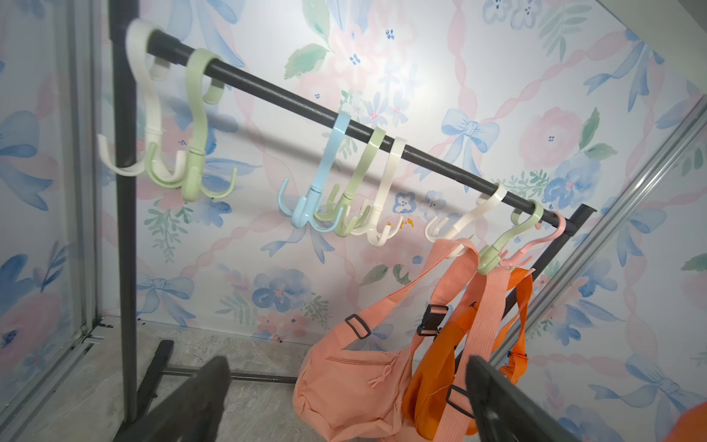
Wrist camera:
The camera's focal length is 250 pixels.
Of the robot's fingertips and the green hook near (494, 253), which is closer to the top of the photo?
the green hook near (494, 253)

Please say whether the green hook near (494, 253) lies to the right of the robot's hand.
yes

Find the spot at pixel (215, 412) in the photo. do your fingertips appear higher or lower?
higher

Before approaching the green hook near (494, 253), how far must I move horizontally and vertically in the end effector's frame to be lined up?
right: 234 millimetres, then down: 127 millimetres

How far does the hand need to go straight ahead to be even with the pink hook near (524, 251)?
294 millimetres

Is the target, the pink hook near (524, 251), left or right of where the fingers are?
right

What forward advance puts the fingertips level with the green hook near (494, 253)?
271 millimetres

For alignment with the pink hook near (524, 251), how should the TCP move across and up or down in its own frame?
right: 301 millimetres, then down: 139 millimetres

